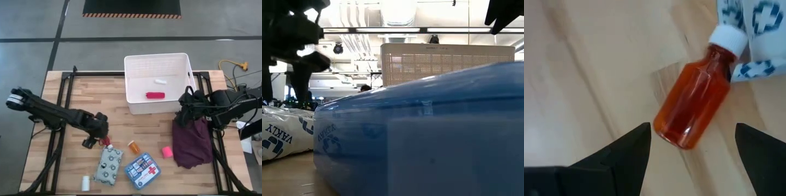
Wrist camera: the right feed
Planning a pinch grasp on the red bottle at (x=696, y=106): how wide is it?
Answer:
4.1 centimeters
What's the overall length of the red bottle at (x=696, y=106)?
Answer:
10.3 centimeters
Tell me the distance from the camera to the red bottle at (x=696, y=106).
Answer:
13.9 centimeters
